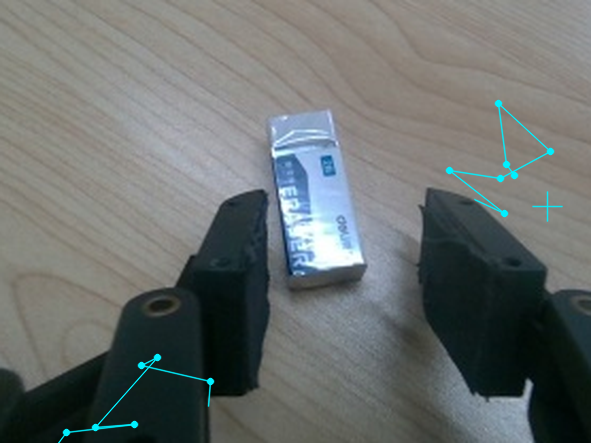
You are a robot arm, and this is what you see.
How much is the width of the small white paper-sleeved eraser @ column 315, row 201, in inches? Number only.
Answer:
0.7
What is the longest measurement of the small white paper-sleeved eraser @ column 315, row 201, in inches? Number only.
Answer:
1.7
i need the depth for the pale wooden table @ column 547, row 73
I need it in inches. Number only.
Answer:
5.5
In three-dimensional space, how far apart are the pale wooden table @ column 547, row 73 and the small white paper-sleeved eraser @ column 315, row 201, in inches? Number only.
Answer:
3.4
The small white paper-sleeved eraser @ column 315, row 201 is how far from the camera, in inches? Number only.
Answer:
4.3
